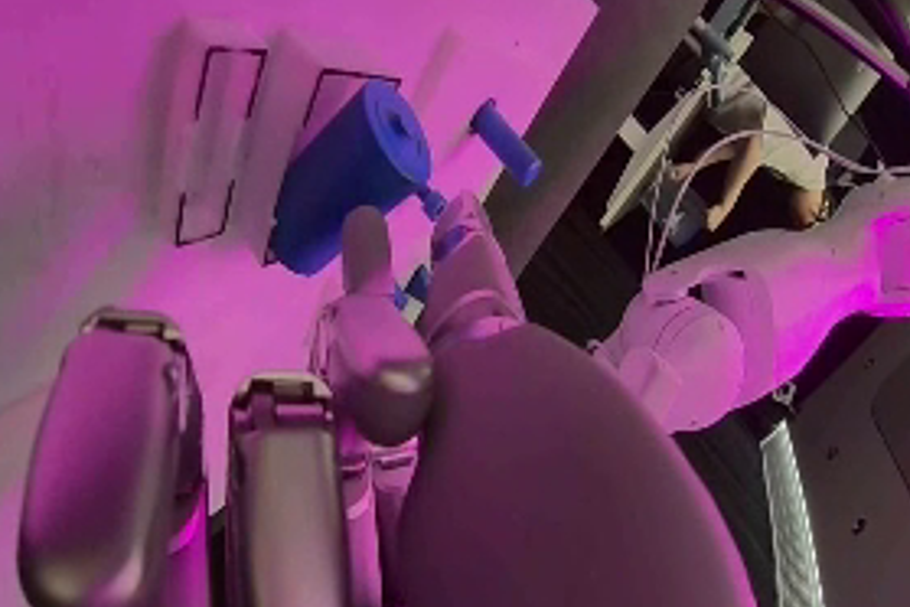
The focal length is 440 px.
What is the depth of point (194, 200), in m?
0.113
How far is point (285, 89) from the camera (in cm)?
10.9
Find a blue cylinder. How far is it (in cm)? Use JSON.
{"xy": [370, 151], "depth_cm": 11.9}
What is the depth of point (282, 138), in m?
0.121
